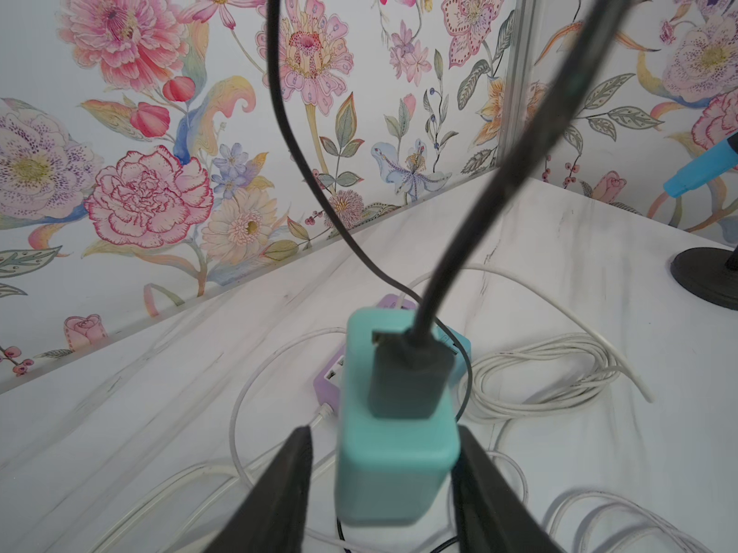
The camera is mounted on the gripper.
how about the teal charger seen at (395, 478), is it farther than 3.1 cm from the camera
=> Yes.
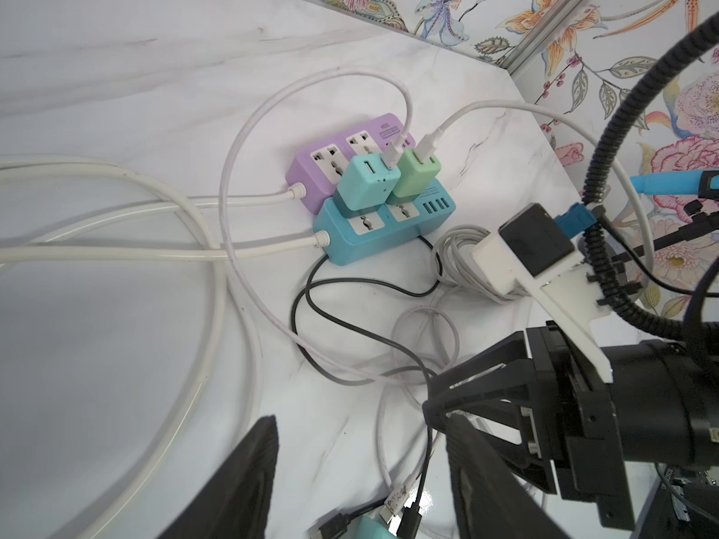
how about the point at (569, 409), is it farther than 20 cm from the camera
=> No.
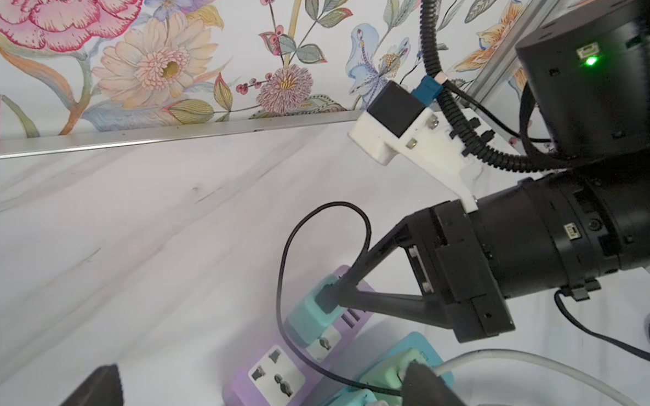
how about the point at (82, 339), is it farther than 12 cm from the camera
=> Yes.
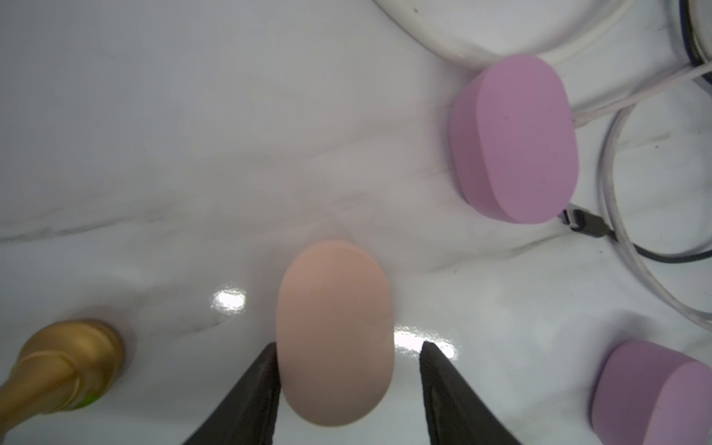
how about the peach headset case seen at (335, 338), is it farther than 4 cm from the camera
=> Yes.
